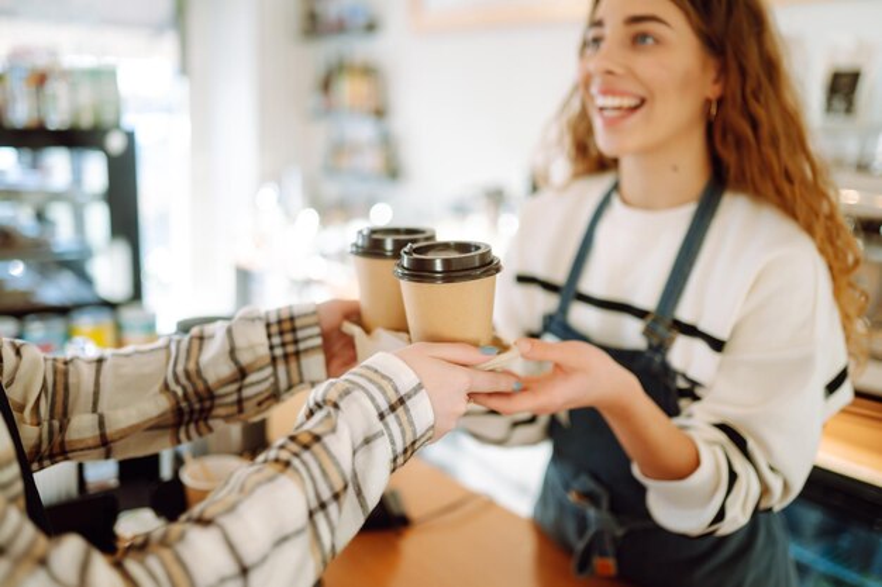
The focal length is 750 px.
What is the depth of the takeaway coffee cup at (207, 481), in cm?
134.3
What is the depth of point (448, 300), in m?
0.862
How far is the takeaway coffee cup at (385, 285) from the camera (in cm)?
99.9
